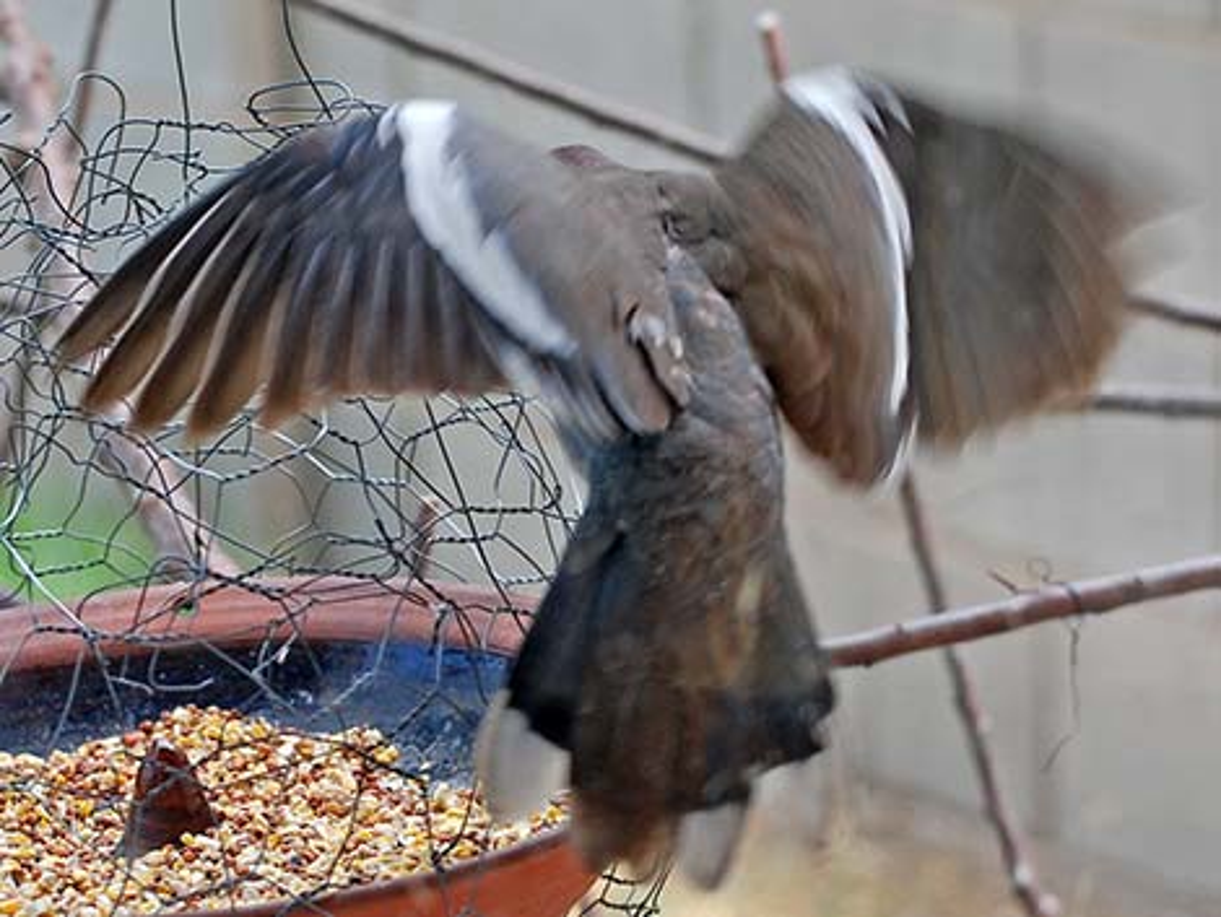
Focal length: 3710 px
(1) What's the z-distance of the white-winged dove near (645,383) from the camera, in cm? Leave out the unit.
Solution: 134
(2) How much distance lies between the surface at (266,336) and the white-winged dove near (645,383), point to point, in cm? Leave out the unit.
Solution: 14
(3) How far is the surface at (365,726) from the surface at (497,219), in cm? Leave out the unit.
Solution: 26
(4) How far from the camera would you say the surface at (266,336) is, in cm? Leave out the unit.
Solution: 135
(5) Depth estimate for the surface at (1128,245), please. Answer in cm. Leave out the unit.
Solution: 150
